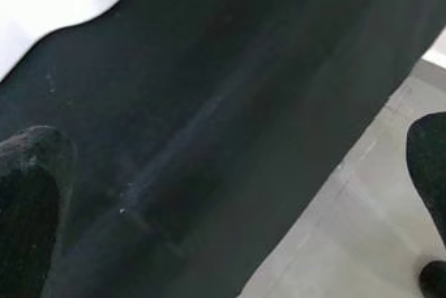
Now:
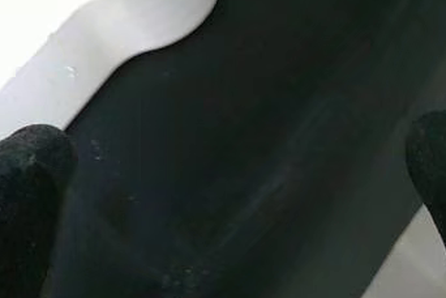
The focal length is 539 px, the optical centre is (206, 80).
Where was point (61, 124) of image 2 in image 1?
out of view
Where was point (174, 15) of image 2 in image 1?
out of view
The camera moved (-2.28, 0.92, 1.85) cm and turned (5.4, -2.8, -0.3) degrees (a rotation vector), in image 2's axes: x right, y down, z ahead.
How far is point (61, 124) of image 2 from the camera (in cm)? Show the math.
Same point in image 1: out of view, so can't triangulate
Depth by eye ≈ 20.4 cm
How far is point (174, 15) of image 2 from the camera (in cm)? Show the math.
Same point in image 1: out of view, so can't triangulate
Depth by eye ≈ 20.3 cm
